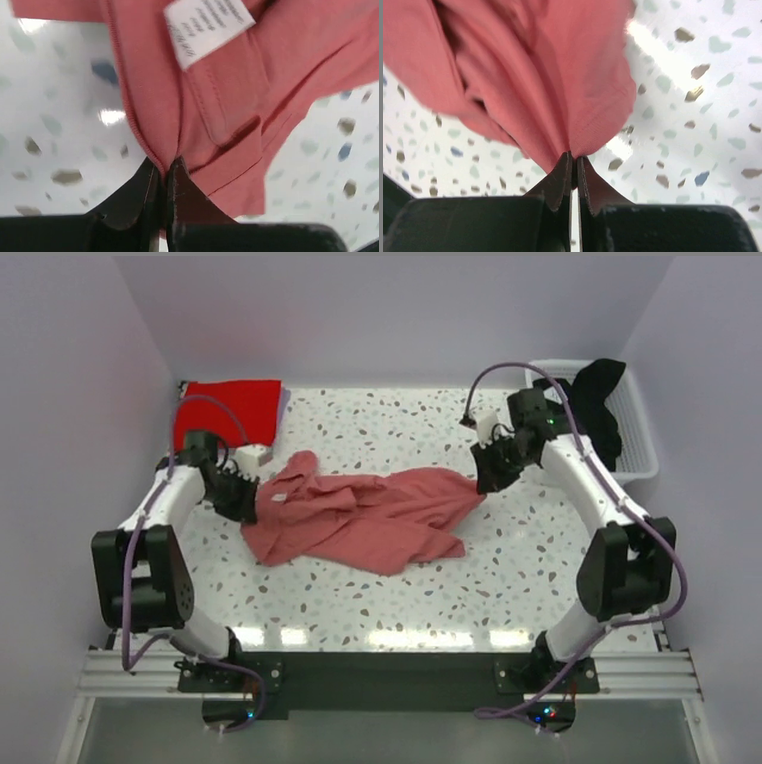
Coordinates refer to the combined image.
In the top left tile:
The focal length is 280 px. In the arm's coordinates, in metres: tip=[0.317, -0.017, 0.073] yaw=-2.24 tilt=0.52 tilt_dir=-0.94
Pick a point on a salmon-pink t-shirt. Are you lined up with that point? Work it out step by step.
Salmon-pink t-shirt: pixel (306, 24)
Where the gripper would land: (156, 120)
Gap right in the picture ≈ 0.079 m
Gap up in the picture ≈ 0.068 m
Picture right, in the arm's axes = (cos(yaw), sin(yaw)) = (cos(-2.24), sin(-2.24)) = (-0.620, -0.784)
Picture up, in the arm's axes = (-sin(yaw), cos(yaw)) = (0.784, -0.620)
Move = gap right · picture right + gap up · picture up = 0.079 · (-0.620, -0.784) + 0.068 · (0.784, -0.620) = (0.004, -0.104) m
Goal = tip + move = (0.317, -0.017) + (0.004, -0.104) = (0.321, -0.121) m
Distance to move = √(0.004² + (-0.104)²) = 0.104 m
Lined up (within 0.02 m)? 0.104 ≥ 0.02, so no
